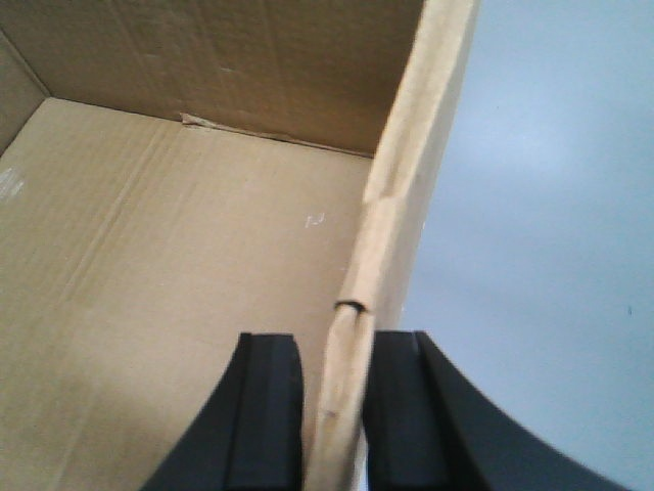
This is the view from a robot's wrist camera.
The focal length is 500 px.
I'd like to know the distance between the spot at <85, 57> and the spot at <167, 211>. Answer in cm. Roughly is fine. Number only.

11

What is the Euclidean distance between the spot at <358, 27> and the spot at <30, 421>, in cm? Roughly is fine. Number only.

27

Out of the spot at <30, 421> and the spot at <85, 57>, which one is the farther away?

spot at <85, 57>

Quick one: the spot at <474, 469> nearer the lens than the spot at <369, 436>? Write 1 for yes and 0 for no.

1

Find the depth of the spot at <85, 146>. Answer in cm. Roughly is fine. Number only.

37

